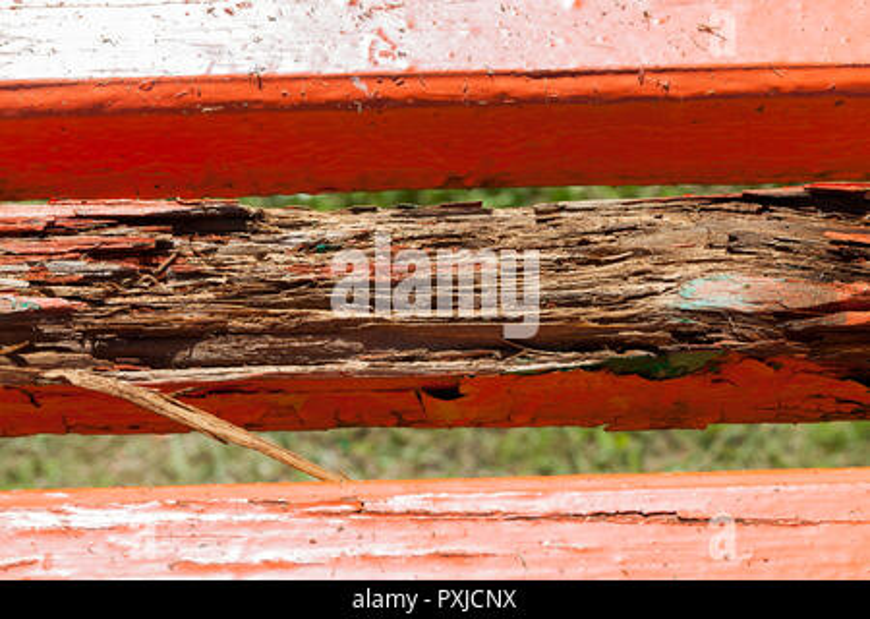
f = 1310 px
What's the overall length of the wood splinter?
about 0.100 m
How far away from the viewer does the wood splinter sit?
about 0.419 m
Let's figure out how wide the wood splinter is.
about 0.006 m
